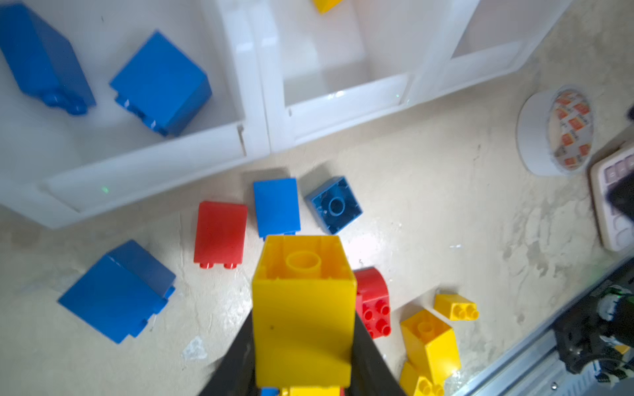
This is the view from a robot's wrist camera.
Measure the width of the small blue brick seen at (333, 204) from the image.
Something like 0.034m.
Let me check the distance from the yellow lego seen at (304, 281) to the small blue brick seen at (333, 204).
Around 0.110m, point to point.
Which is at a greater distance from the camera, the tape roll seen at (555, 122) or the yellow lego seen at (304, 281)?
I'd go with the tape roll.
